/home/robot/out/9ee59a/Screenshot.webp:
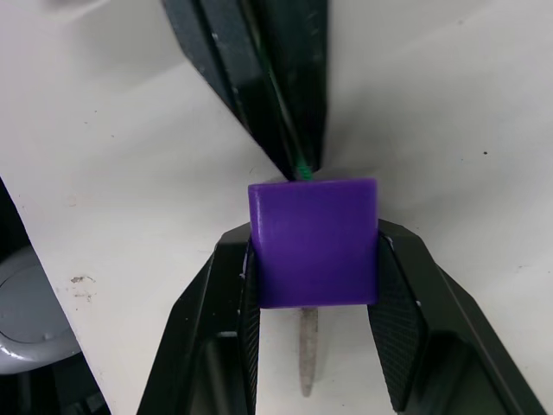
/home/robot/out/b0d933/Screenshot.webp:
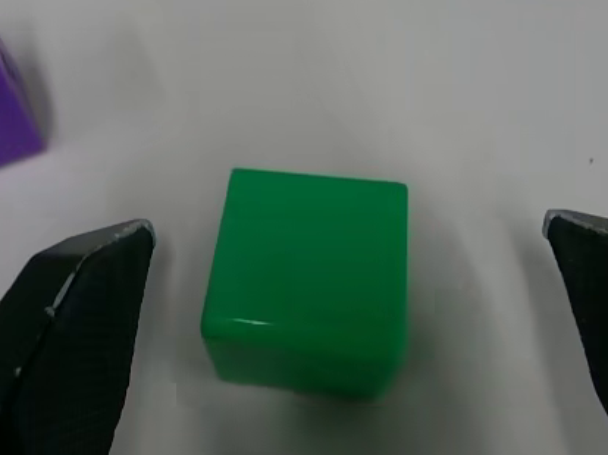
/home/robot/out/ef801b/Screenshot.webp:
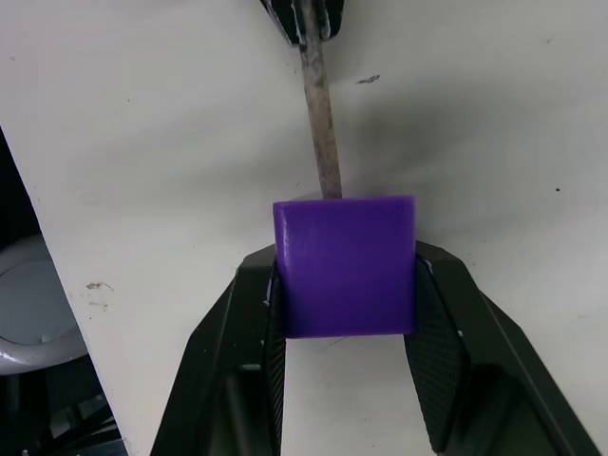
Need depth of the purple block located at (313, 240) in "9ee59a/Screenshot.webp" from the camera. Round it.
7 centimeters
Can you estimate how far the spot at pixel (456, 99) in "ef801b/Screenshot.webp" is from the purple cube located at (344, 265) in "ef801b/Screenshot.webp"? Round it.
6 centimeters
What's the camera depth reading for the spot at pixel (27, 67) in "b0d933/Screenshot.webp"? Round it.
13 centimeters
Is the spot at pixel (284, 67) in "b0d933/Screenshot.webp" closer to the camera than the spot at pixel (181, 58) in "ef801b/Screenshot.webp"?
no
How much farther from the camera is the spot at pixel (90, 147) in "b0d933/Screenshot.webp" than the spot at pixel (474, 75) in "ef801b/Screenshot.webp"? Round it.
3 centimeters
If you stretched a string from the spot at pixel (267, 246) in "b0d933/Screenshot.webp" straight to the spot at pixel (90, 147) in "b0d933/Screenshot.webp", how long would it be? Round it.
6 centimeters
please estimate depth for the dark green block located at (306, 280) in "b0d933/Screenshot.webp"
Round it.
8 centimeters
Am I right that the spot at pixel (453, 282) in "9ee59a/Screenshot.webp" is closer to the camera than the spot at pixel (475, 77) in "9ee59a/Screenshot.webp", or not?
yes
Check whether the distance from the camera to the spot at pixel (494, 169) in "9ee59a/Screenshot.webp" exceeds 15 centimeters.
no
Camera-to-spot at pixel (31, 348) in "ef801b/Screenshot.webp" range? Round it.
24 centimeters
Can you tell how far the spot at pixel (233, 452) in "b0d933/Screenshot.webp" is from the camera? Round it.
9 centimeters
